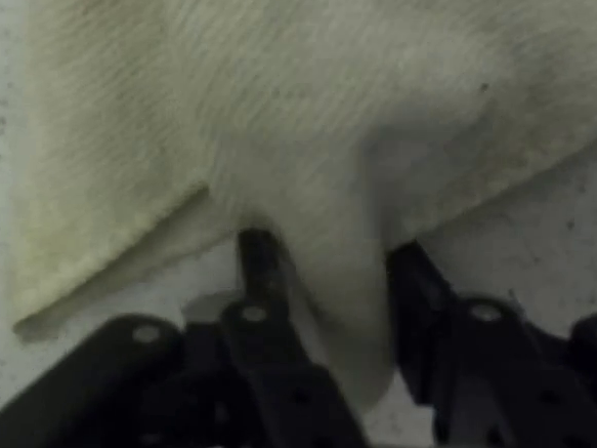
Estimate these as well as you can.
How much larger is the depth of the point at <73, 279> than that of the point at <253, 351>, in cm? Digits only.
3.7
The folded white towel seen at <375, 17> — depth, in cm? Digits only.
13.0
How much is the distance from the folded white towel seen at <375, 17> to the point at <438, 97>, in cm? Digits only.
1.8
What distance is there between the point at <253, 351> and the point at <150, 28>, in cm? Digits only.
6.3
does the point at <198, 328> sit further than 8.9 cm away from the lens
yes
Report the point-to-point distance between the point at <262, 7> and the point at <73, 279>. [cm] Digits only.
7.0
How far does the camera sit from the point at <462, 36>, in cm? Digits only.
13.5
